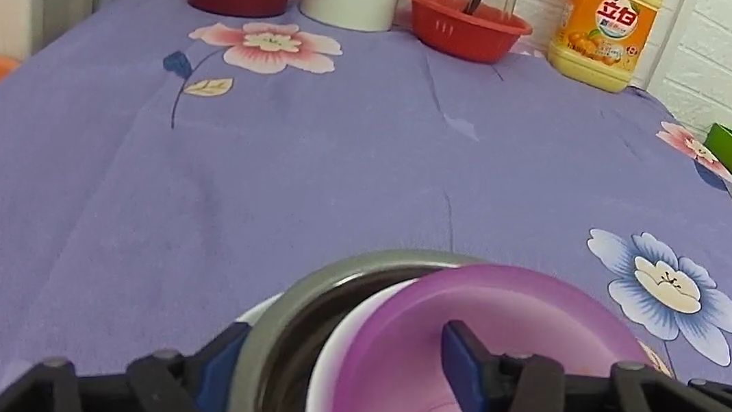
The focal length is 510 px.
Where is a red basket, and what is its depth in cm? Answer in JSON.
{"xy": [487, 34], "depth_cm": 61.5}
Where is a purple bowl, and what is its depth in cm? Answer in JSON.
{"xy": [509, 312], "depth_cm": 15.4}
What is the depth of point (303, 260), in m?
0.26
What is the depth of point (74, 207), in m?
0.24
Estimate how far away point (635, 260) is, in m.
0.35
